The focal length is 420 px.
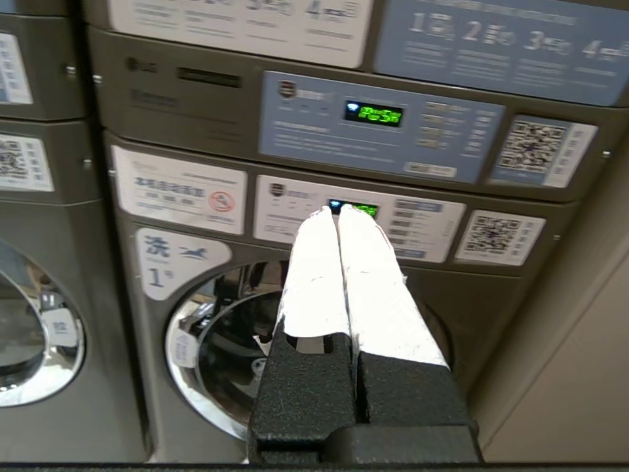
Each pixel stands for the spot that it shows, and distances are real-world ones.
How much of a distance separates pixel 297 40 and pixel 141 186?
11.89 inches

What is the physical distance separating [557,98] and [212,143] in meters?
0.420

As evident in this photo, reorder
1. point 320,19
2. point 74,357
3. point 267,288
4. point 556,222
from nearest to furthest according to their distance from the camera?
point 320,19 → point 556,222 → point 267,288 → point 74,357

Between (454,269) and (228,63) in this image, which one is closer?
(228,63)

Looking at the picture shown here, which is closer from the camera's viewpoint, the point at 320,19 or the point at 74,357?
the point at 320,19

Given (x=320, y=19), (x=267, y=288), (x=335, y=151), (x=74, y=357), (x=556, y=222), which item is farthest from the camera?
(x=74, y=357)

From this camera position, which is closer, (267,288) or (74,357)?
(267,288)

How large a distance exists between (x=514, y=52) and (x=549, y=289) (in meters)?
0.429

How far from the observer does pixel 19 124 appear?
57.5cm

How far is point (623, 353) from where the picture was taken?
72.8 cm

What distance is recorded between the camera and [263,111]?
52.2 centimetres

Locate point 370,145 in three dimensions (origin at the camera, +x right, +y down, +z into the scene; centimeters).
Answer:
(6.9, -11.2, 54.0)

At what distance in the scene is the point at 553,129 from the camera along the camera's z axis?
53.0 centimetres

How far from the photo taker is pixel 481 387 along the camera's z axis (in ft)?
2.969

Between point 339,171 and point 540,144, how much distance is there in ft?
0.827

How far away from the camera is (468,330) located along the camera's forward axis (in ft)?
2.480

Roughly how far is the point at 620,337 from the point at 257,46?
0.716 m

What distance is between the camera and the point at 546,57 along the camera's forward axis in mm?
478

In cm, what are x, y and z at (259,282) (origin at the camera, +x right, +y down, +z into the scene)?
(-9.0, 7.6, 69.7)

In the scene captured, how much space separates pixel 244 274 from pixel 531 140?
0.447 meters

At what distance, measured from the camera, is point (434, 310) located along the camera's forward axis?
72.2 centimetres

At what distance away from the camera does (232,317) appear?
751 mm

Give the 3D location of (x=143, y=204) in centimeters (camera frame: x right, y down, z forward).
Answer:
(-25.1, -4.6, 62.5)
